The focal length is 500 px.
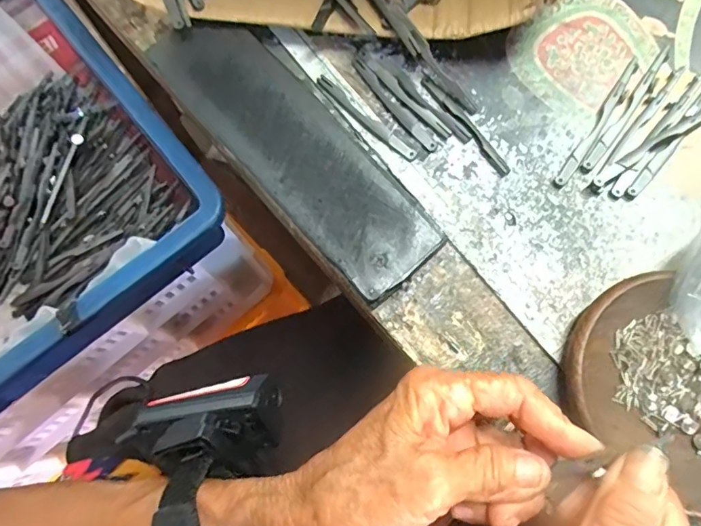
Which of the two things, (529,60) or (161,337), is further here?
(161,337)

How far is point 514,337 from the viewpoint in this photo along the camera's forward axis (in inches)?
10.61

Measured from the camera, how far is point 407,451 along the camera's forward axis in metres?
0.19

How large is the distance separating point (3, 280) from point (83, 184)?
0.10m

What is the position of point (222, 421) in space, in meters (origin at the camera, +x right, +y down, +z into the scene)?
(-0.060, 0.074, 0.236)

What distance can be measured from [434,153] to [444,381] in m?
0.15

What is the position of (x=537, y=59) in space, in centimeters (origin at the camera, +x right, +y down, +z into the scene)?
(11.8, -12.8, 31.4)

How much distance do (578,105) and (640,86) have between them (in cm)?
3.9

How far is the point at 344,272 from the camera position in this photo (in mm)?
271

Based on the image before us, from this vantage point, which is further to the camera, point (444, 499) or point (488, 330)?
point (488, 330)

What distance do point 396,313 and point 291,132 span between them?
0.12 m

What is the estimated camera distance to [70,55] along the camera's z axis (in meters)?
0.44

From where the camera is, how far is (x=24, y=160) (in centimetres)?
38.7

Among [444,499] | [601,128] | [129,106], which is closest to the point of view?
[444,499]

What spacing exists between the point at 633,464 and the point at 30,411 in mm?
495

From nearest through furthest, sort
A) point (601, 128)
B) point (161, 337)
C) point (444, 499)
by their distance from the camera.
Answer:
point (444, 499), point (601, 128), point (161, 337)

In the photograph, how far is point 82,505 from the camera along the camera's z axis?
0.23 meters

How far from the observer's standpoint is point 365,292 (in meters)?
0.27

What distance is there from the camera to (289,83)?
0.31m

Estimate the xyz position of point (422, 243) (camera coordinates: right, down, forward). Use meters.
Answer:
(0.040, -0.011, 0.274)

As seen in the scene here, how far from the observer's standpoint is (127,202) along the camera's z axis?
397 millimetres

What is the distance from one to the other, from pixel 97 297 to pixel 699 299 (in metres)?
0.33

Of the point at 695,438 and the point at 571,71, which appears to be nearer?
the point at 695,438
